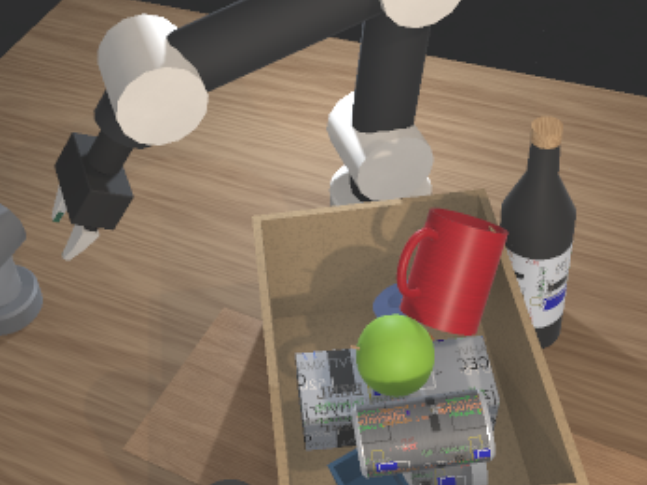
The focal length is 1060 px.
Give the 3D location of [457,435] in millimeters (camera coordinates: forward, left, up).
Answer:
(989, -119, -172)

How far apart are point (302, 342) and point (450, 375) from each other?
0.734 ft

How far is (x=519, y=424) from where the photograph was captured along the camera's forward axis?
3.780 ft

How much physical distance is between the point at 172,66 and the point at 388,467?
452mm

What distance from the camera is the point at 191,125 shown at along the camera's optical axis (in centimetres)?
114.7

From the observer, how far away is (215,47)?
112.6cm

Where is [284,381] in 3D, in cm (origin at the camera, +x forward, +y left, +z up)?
(124.1, 4.6, -15.9)

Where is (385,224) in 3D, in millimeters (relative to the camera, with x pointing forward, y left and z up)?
(1216, -68, 20)

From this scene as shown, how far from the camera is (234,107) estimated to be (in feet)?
5.29

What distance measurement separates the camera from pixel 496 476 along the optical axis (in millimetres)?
1145

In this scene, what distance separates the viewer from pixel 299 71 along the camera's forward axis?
1.67 meters

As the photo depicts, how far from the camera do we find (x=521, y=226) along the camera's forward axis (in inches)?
44.63

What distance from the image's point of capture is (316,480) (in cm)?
114.9

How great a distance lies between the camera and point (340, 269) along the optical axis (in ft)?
4.13
